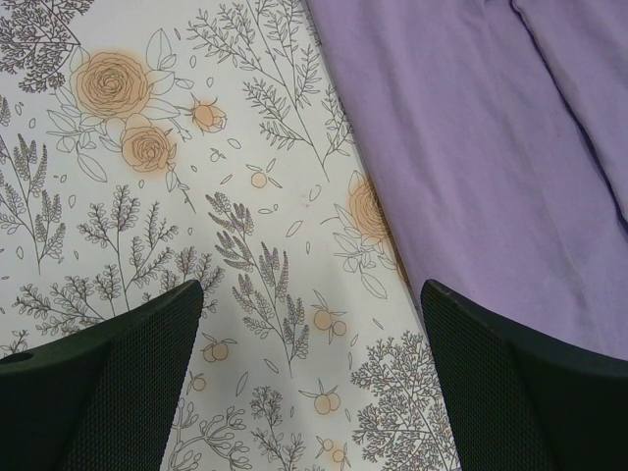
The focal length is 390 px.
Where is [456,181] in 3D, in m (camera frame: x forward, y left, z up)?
(0.236, -0.087, 0.036)

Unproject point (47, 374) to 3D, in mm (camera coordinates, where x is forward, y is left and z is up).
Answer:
(64, 45, -23)

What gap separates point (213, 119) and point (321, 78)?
0.071 m

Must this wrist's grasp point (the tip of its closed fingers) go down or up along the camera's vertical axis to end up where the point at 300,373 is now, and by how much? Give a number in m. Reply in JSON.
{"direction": "down", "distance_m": 0.056}

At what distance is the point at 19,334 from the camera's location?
196mm

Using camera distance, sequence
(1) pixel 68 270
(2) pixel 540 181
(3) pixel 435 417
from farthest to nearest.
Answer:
(2) pixel 540 181
(3) pixel 435 417
(1) pixel 68 270

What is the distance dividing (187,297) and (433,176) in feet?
0.533

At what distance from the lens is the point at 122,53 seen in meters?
0.218

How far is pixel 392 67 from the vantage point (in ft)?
0.759

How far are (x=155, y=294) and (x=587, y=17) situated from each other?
33.8 centimetres

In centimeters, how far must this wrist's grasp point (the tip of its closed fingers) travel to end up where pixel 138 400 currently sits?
7.1

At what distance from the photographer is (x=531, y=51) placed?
0.260 m

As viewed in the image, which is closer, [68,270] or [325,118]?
[68,270]

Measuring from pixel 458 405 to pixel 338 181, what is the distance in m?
0.150

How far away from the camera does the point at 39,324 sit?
198 millimetres

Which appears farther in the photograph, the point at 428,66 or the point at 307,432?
the point at 428,66

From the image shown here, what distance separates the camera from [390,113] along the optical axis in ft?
0.756

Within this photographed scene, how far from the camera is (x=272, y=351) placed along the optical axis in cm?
21.6

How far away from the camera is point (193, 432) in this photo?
0.674 feet

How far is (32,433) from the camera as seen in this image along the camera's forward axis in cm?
6.2

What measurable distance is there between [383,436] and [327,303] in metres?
0.083

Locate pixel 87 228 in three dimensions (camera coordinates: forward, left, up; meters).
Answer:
(0.206, 0.122, 0.006)

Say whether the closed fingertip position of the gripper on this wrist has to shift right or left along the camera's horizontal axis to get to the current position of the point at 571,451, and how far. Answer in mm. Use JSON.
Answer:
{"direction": "right", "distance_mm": 45}

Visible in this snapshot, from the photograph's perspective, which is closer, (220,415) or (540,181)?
(220,415)

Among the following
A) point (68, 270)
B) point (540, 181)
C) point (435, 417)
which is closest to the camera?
point (68, 270)

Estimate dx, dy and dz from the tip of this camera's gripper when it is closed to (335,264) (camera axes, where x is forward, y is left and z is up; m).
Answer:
(0.078, -0.014, 0.005)

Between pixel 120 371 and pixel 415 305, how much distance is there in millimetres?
180
